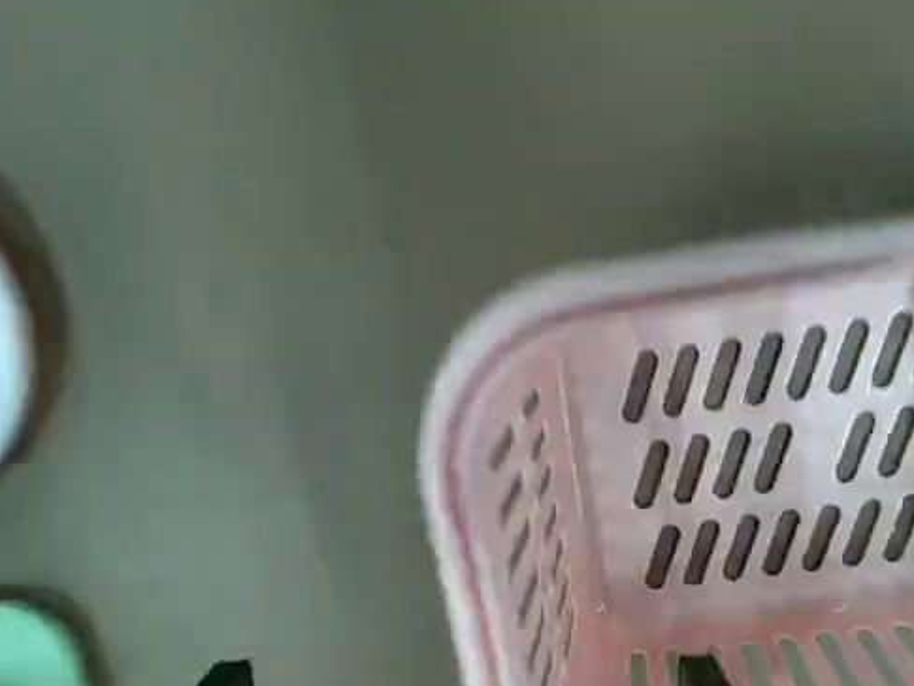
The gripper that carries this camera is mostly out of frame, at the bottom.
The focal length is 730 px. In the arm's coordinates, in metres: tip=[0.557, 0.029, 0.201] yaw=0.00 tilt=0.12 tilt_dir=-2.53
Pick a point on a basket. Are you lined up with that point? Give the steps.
Basket: at (815, 458)
Where the gripper would land: (495, 586)
Error right in the image ≈ 0.126 m
Error up in the image ≈ -0.003 m
Image right, in the arm's axes = (cos(yaw), sin(yaw)) = (cos(0.00), sin(0.00)) = (1.000, 0.000)
Image up, in the arm's axes = (-sin(yaw), cos(yaw)) = (0.000, 1.000)
Move = error right * image right + error up * image up = 0.126 * (1.000, 0.000) + (-0.003) * (0.000, 1.000) = (0.126, -0.003) m
Goal = tip + move = (0.557, 0.029) + (0.126, -0.003) = (0.683, 0.026) m
Length of the move = sqrt(0.126^2 + (-0.003)^2) = 0.126 m
Lined up (within 0.02 m)? 0.126 >= 0.02, so no
